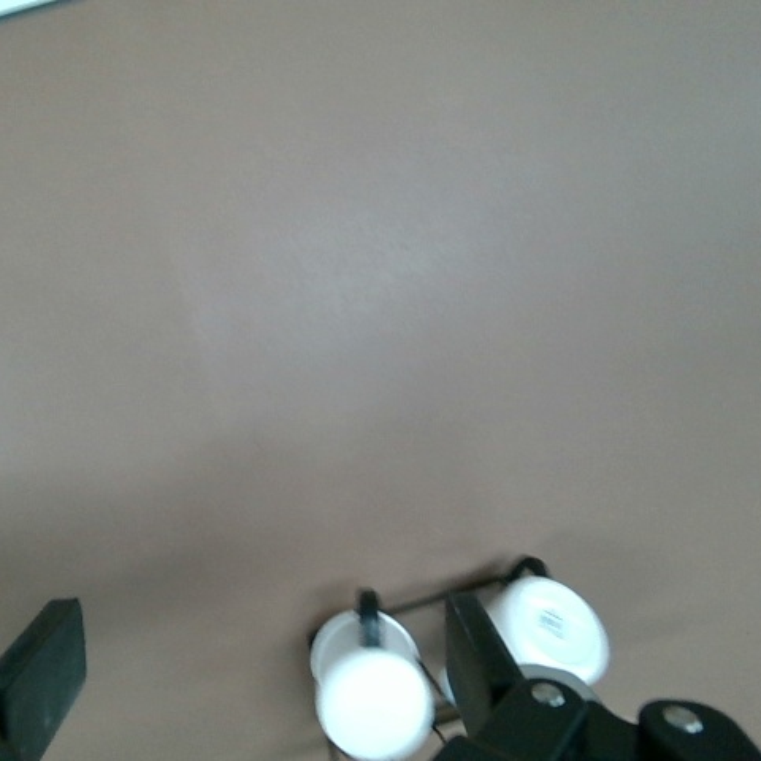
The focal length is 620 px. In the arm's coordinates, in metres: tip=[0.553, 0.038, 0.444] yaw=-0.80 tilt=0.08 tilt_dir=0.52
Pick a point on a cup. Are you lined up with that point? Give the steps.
Cup: at (374, 698)
Going straight down, the gripper lands at: (282, 427)
Offset right in the image ≈ 0.069 m
Offset up in the image ≈ -0.196 m
Image right, in the arm's axes = (cos(yaw), sin(yaw)) = (cos(-0.80), sin(-0.80)) = (0.697, -0.717)
Image up, in the arm's axes = (-sin(yaw), cos(yaw)) = (0.717, 0.697)
Move = offset right * image right + offset up * image up = 0.069 * (0.697, -0.717) + (-0.196) * (0.717, 0.697) = (-0.092, -0.186) m
New position = tip + move = (0.553, 0.038) + (-0.092, -0.186) = (0.461, -0.148) m
Length of the move = sqrt((-0.092)^2 + (-0.186)^2) = 0.208 m
Lined up (within 0.02 m)? 0.208 >= 0.02, so no
